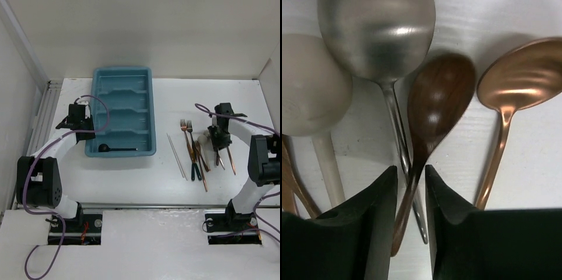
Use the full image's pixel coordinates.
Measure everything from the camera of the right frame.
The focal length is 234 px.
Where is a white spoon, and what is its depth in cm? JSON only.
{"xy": [297, 85], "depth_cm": 9.4}
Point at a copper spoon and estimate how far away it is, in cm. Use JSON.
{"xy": [530, 71], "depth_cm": 11.2}
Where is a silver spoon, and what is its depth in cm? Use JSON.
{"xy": [377, 32], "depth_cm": 8.7}
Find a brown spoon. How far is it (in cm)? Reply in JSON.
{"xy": [441, 97], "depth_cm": 11.0}
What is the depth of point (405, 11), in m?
0.09
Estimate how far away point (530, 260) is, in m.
0.03
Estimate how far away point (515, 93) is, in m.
0.12
